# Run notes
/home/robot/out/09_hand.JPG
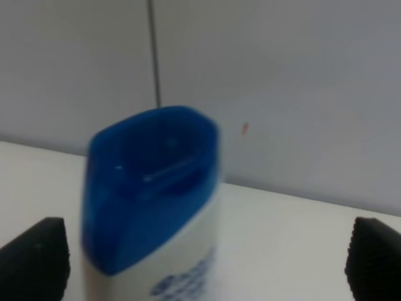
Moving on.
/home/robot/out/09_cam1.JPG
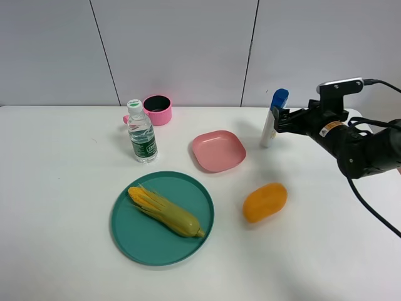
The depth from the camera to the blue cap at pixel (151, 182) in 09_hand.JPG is 339 millimeters.
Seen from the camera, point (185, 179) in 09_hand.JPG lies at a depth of 347 millimeters.
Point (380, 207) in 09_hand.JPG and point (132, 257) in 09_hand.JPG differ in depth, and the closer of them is point (132, 257) in 09_hand.JPG.
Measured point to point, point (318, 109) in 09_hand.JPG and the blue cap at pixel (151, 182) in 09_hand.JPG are 155 millimeters apart.
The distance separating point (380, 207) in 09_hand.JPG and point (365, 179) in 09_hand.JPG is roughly 34 millimeters.
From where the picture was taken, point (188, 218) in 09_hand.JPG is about 320 millimeters away.
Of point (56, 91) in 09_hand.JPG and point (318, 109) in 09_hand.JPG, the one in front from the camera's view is point (318, 109) in 09_hand.JPG.
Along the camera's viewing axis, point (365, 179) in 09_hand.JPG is 321 millimeters out.
